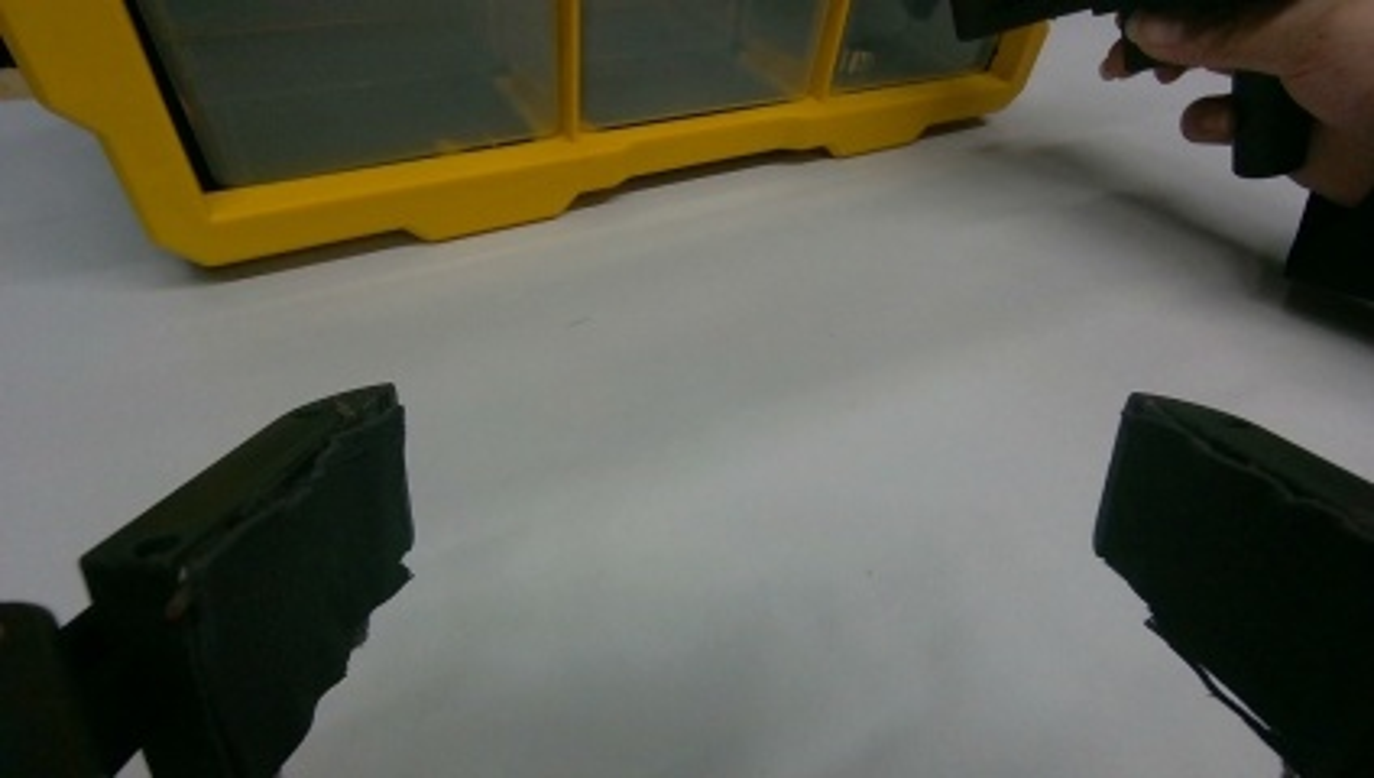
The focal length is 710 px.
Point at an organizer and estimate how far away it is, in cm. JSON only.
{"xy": [306, 121], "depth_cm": 21.5}
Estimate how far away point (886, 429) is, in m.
0.207
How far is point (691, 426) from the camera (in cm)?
19.9
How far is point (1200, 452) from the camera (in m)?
0.073
